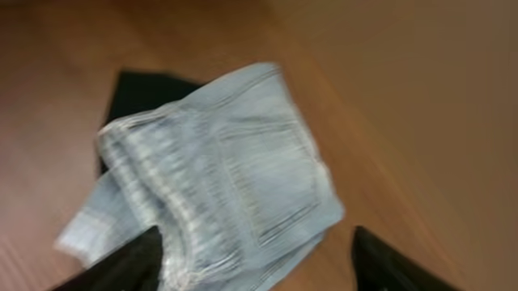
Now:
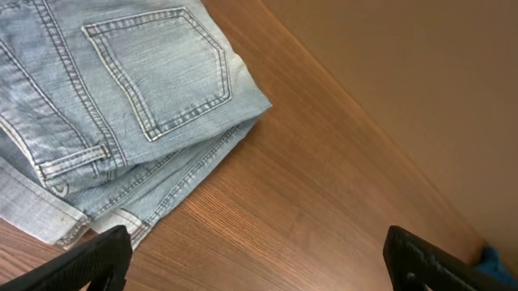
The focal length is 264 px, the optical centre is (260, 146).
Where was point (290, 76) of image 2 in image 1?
[364, 182]
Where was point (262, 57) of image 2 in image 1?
[340, 162]
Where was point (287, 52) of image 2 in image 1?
[363, 159]
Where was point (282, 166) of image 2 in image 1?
[349, 276]
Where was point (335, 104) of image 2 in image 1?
[405, 216]
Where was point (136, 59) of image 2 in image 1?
[248, 161]
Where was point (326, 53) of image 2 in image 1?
[401, 166]
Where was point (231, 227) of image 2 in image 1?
out of view
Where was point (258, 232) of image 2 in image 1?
out of view
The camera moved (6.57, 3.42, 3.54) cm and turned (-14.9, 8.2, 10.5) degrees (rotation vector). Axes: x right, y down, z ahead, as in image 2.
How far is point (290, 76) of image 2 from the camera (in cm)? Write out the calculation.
In image 1: (364, 182)
Lens distortion: small
Without the rotation = (364, 182) rotated by (14.9, -8.2, -10.5) degrees = (321, 98)
Shift in x = 321 - 290 = 31 px
Pixels from centre = 321 - 260 = 61 px
Depth = (focal length * move right - pixels from centre * move ahead) / shift = (264 * 6.57 - 61 * 3.54) / 31 = (1734.48 - 215.94) / 31 = 1518.54 / 31 = 49.0 cm
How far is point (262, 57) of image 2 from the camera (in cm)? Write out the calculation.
In image 1: (340, 162)
Lens distortion: small
Without the rotation = (340, 162) rotated by (14.9, -8.2, -10.5) degrees = (297, 82)
Shift in x = 297 - 262 = 35 px
Pixels from centre = 297 - 260 = 37 px
Depth = (focal length * move right - pixels from centre * move ahead) / shift = (264 * 6.57 - 37 * 3.54) / 35 = (1734.48 - 130.98) / 35 = 1603.5 / 35 = 45.8 cm
